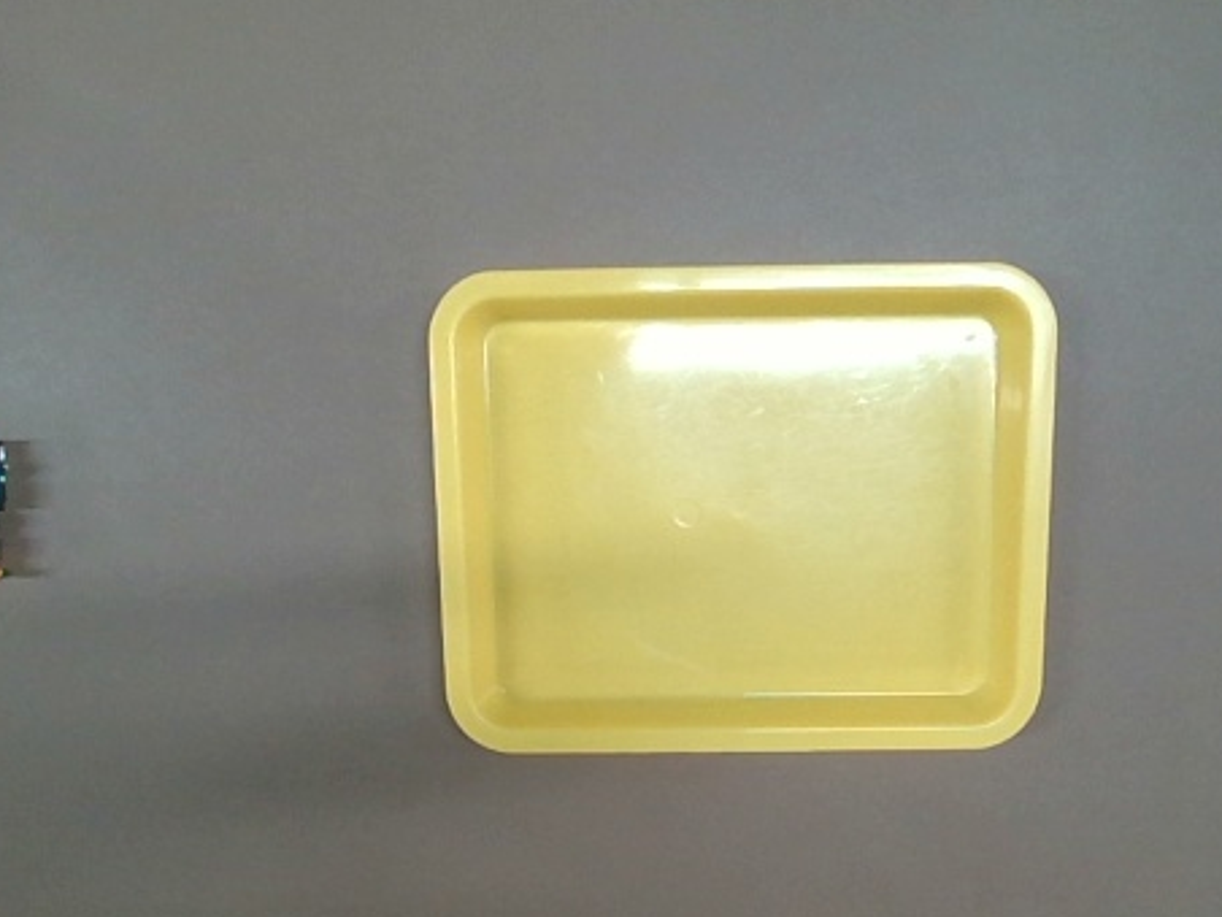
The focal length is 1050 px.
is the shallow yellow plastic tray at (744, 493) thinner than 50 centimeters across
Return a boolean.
True

